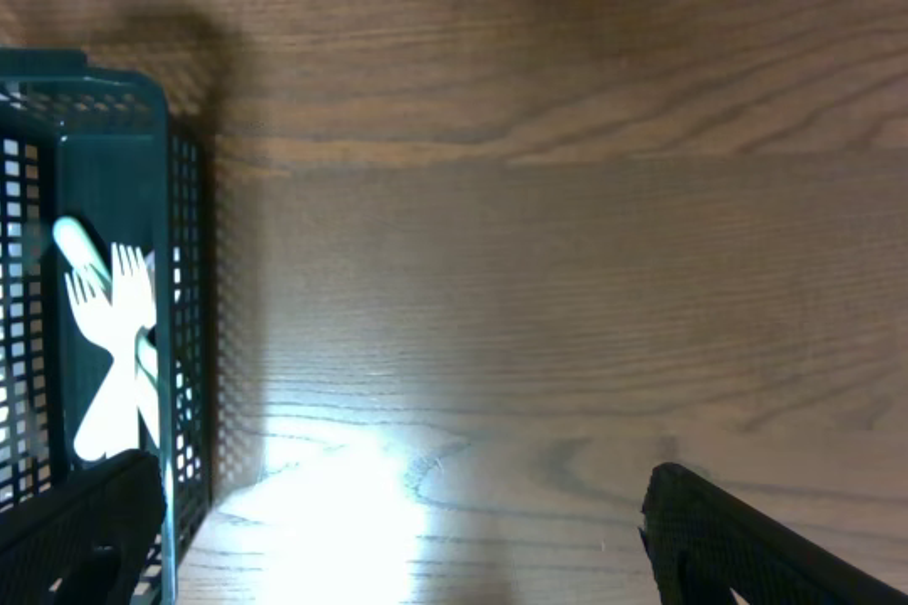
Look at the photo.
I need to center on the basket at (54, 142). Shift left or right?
left
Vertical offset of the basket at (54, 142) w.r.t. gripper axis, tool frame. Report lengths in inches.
0.7 up
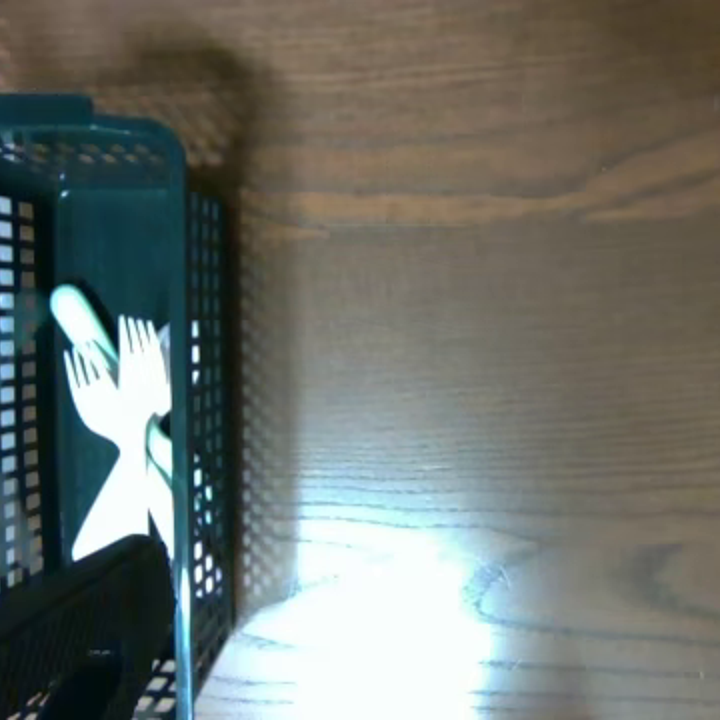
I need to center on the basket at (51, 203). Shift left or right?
left
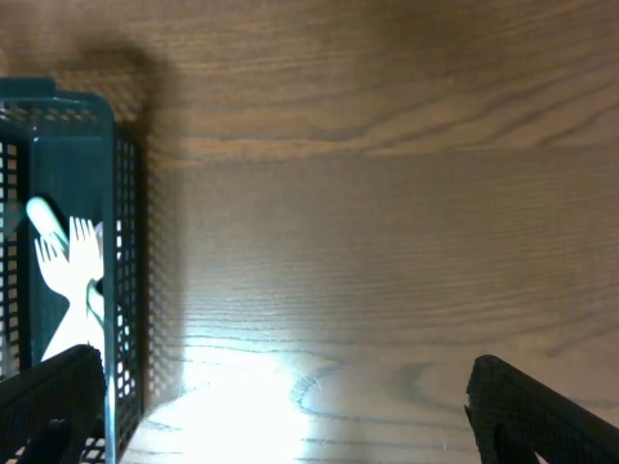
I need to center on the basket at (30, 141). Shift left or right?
left
